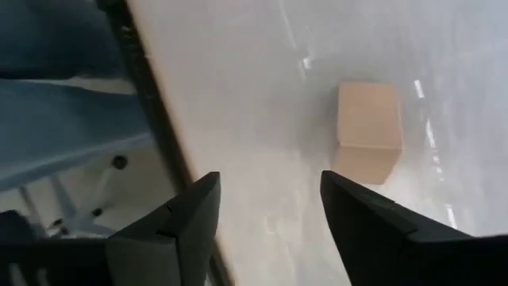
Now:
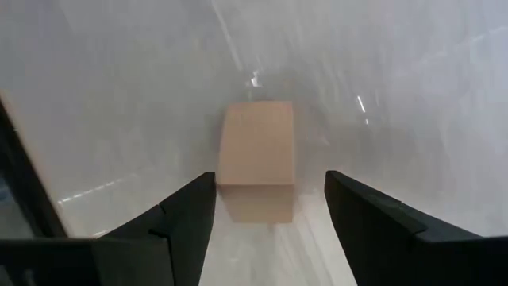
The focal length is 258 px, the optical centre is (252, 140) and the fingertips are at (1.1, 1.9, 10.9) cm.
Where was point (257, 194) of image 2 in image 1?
[364, 156]
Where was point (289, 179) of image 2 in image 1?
[394, 144]
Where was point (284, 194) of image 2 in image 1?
[386, 157]
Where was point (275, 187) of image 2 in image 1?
[382, 152]
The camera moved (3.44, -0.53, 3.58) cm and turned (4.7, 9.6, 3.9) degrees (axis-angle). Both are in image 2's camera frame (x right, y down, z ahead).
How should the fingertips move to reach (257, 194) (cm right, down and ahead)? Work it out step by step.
Match in image 1: (364, 156)
Lens distortion: small
With the camera's turn undone = (364, 156) rotated by (-4.7, -9.6, -3.9) degrees = (318, 170)
Disparity in x = 318 - 257 = 61 px
Pixels from centre = 318 - 252 = 66 px
Depth = (focal length * move right - pixels from centre * move ahead) / disparity = (258 * 3.44 - 66 * 3.58) / 61 = (887.52 - 236.28) / 61 = 651.24 / 61 = 10.7 cm
Right of the camera = (x - centre x) * depth / focal length = (257 - 252) * 10.7 / 258 = 0.2 cm
Down from the camera = (y - centre y) * depth / focal length = (194 - 140) * 10.7 / 258 = 2.2 cm
Offset = (right, down, depth) - fingertips = (0.2, 2.2, 10.7) - (1.1, 1.9, 10.9) = (-0.9, 0.3, -0.2) cm
Would closing now pinch that exact spot? yes
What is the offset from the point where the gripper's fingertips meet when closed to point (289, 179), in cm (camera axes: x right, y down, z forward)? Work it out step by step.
Match in image 1: (394, 144)
Lens distortion: small
With the camera's turn undone = (394, 144) rotated by (-4.7, -9.6, -3.9) degrees = (343, 157)
Disparity in x = 343 - 289 = 54 px
Pixels from centre = 343 - 252 = 91 px
Depth = (focal length * move right - pixels from centre * move ahead) / disparity = (258 * 3.44 - 91 * 3.58) / 54 = (887.52 - 325.78) / 54 = 561.74 / 54 = 10.4 cm
Right of the camera = (x - centre x) * depth / focal length = (289 - 252) * 10.4 / 258 = 1.5 cm
Down from the camera = (y - centre y) * depth / focal length = (179 - 140) * 10.4 / 258 = 1.6 cm
Offset = (right, down, depth) - fingertips = (1.5, 1.6, 10.4) - (1.1, 1.9, 10.9) = (0.4, -0.3, -0.5) cm
Would closing now pinch that exact spot? yes
